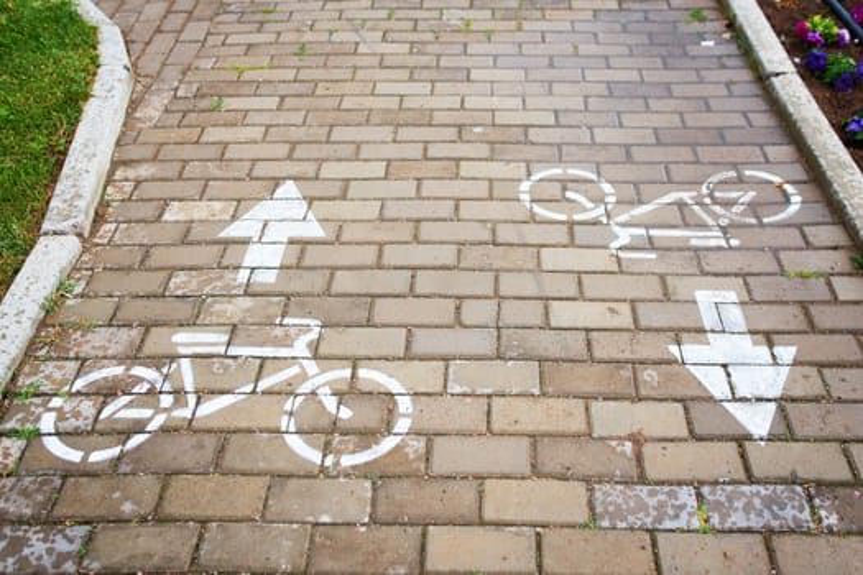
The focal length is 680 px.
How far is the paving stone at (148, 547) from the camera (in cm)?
229.3
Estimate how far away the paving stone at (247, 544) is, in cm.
228.1
